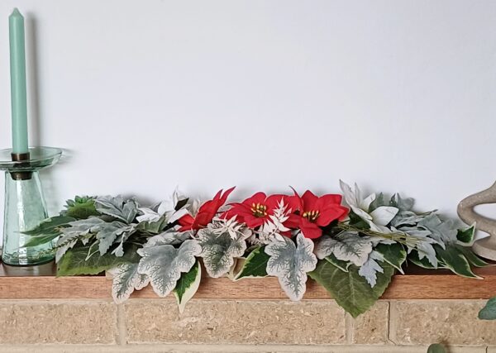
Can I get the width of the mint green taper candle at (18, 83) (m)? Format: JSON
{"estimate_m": 0.02}
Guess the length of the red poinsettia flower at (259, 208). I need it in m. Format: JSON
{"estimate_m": 0.10}
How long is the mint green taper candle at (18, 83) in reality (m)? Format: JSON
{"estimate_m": 0.19}
